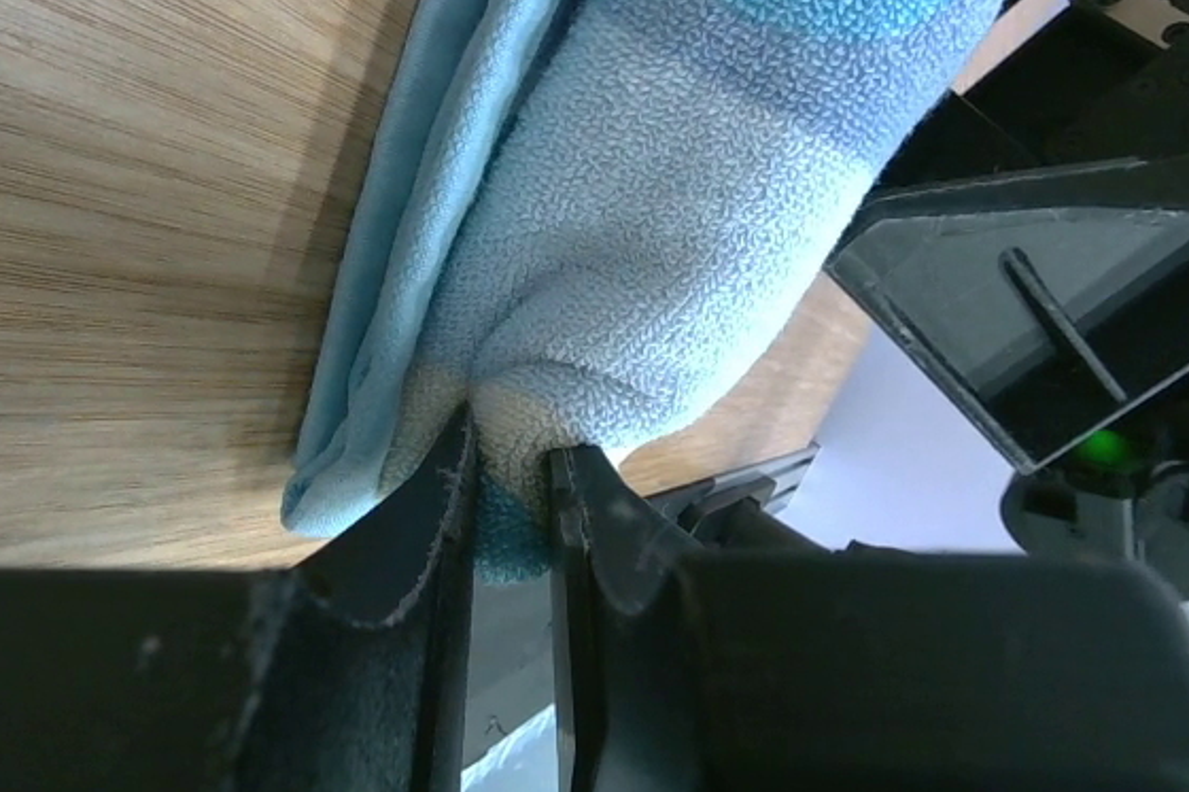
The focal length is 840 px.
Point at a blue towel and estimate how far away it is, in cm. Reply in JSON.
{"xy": [686, 30], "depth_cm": 11.8}
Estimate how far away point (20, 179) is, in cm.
8.6
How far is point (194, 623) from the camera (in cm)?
3.2
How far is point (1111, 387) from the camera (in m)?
0.161
